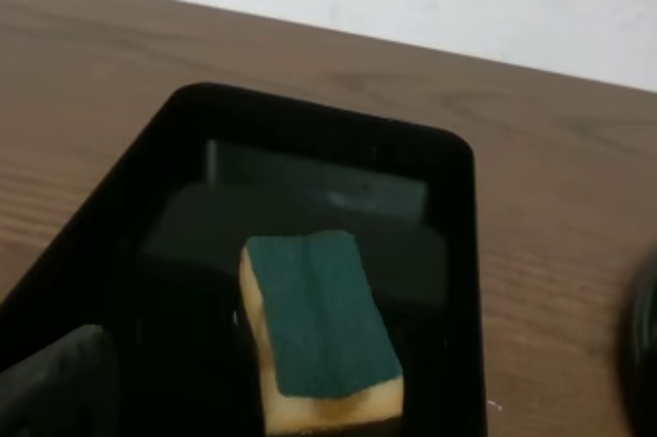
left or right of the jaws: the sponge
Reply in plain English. To center on the sponge, the arm must translate left.
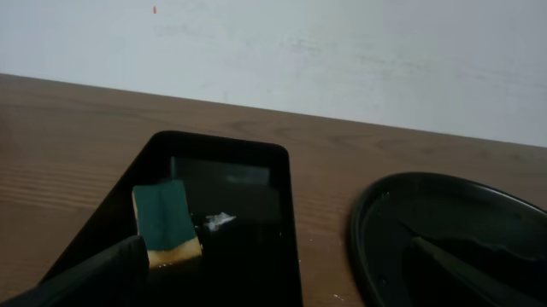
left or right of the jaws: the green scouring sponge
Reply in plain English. To center on the green scouring sponge, the arm must translate left.
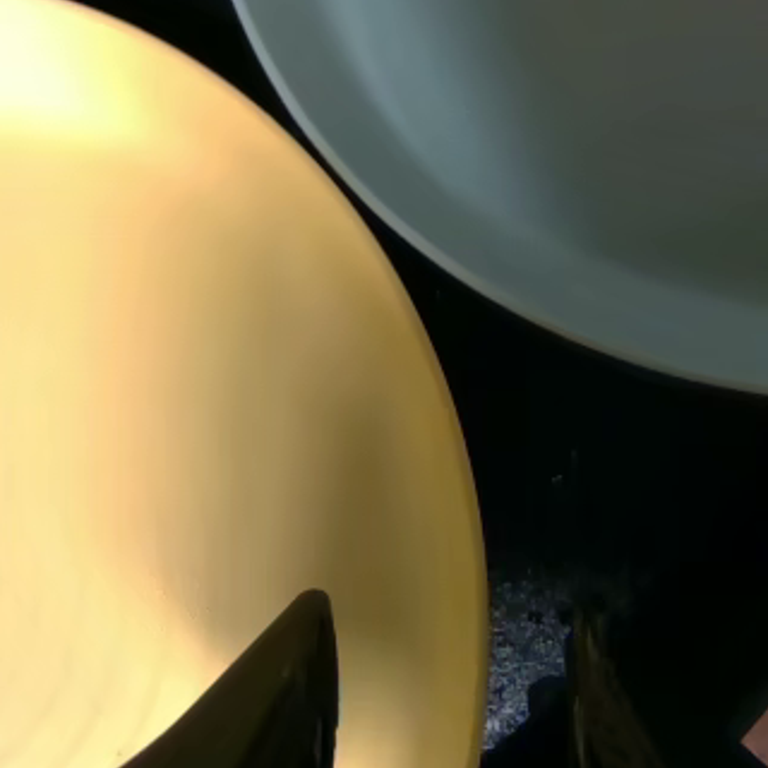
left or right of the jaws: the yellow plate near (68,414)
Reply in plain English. To center on the yellow plate, the arm must translate left.
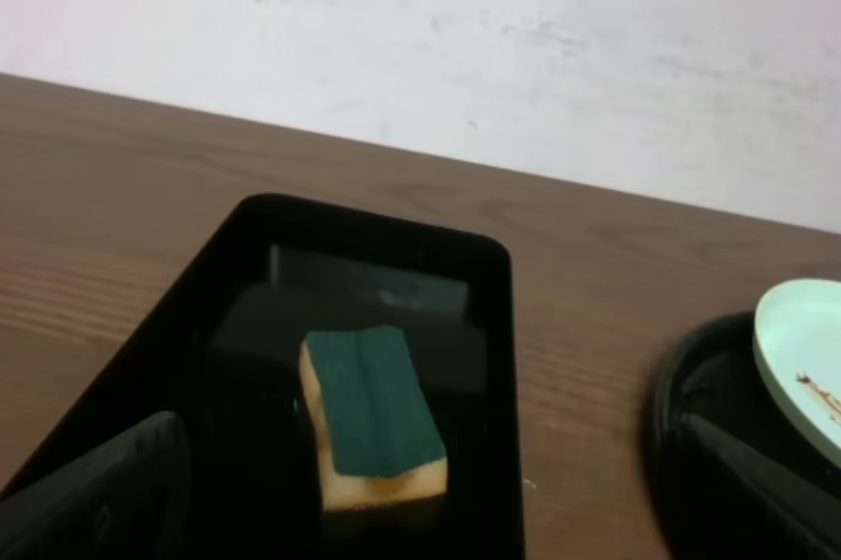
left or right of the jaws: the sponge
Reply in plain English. To center on the sponge, the arm must translate left.
